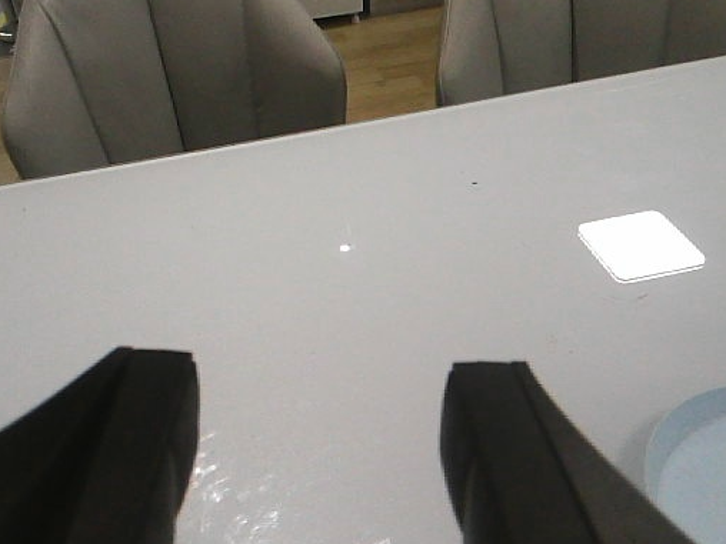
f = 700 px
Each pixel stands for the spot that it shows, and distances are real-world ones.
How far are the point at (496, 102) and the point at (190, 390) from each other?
0.852 meters

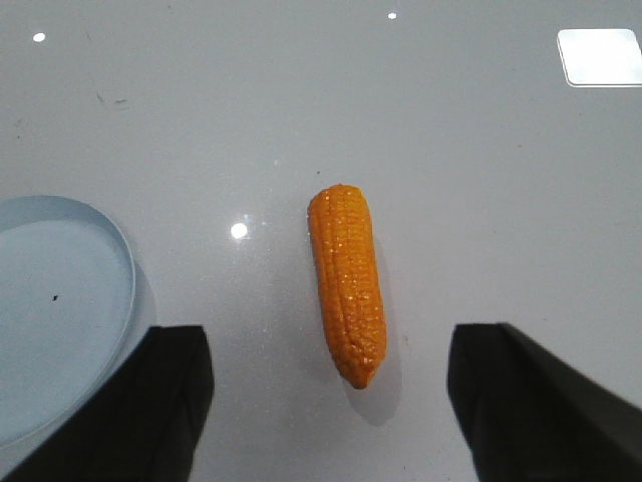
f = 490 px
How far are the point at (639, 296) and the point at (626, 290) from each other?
0.008 meters

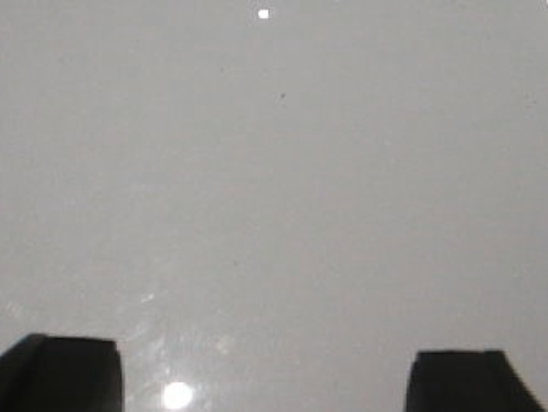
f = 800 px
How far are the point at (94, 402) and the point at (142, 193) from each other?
0.421 meters

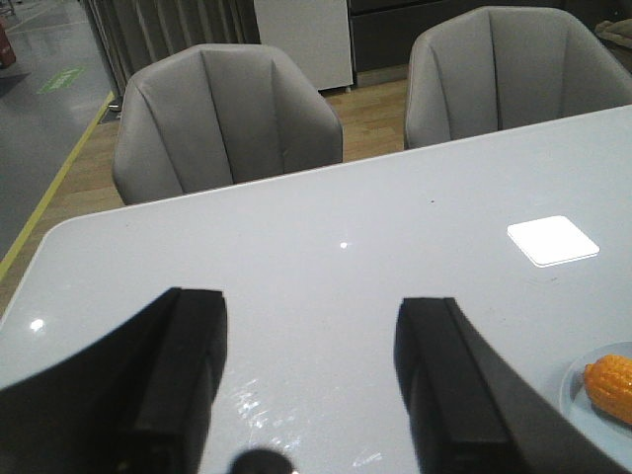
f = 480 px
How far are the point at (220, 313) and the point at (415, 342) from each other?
0.042 meters

